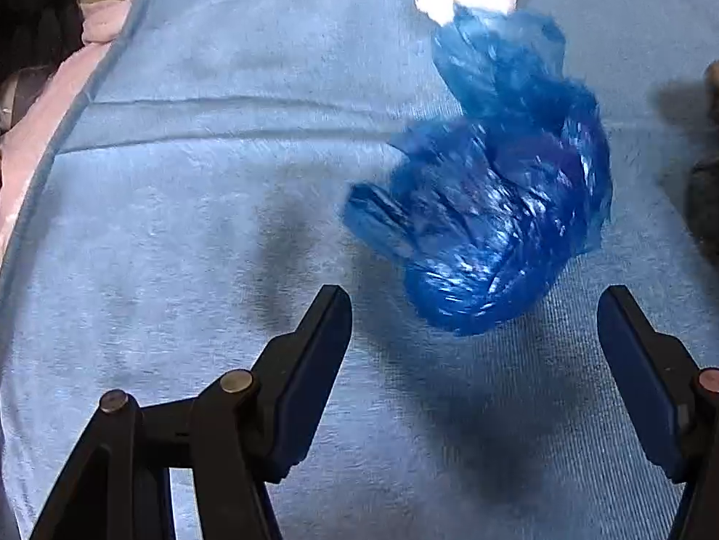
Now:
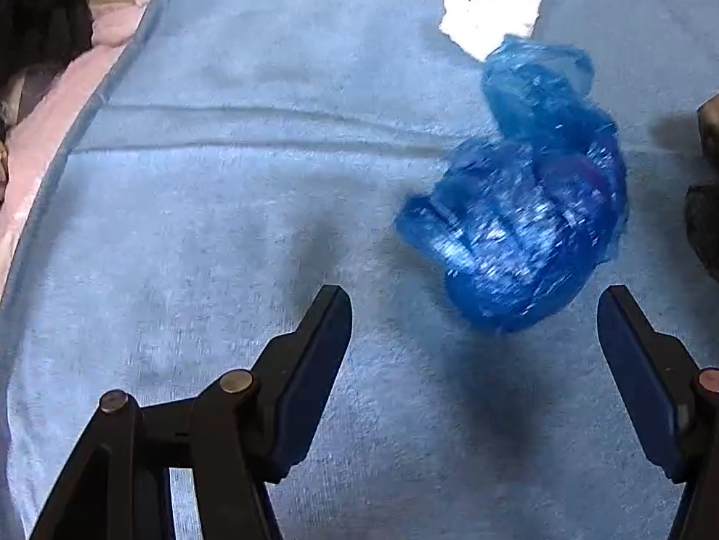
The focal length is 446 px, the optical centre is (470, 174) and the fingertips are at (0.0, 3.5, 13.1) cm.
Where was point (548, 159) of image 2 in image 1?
[507, 139]
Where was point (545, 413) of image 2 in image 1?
[518, 421]
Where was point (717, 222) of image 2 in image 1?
out of view
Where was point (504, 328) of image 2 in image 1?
[463, 329]
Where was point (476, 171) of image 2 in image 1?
[424, 155]
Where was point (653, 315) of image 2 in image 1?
[653, 313]
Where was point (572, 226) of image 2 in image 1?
[532, 214]
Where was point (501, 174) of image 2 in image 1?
[449, 158]
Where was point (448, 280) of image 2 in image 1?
[405, 276]
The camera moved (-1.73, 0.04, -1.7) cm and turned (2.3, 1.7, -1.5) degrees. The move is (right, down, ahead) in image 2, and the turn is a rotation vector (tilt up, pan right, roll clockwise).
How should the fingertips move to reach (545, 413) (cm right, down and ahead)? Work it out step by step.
Match in image 1: (518, 421)
Lens distortion: too large to triangulate
Depth by eye ≈ 14.8 cm
Right of the camera ≈ 2.8 cm
Down from the camera ≈ 9.0 cm
From the fingertips = (right, down, depth) - fingertips = (2.8, 9.0, 14.8) - (0.0, 3.5, 13.1) = (2.8, 5.5, 1.7) cm
If I closed now, would that point be between the fingertips? no
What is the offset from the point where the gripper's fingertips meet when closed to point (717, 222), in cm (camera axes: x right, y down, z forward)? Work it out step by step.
Match in image 1: out of view, so can't triangulate
Depth by eye ≈ 18.3 cm
Right of the camera ≈ 11.4 cm
Down from the camera ≈ 2.2 cm
From the fingertips = (right, down, depth) - fingertips = (11.4, 2.2, 18.3) - (0.0, 3.5, 13.1) = (11.4, -1.3, 5.2) cm
If I closed now, would that point be between the fingertips? no
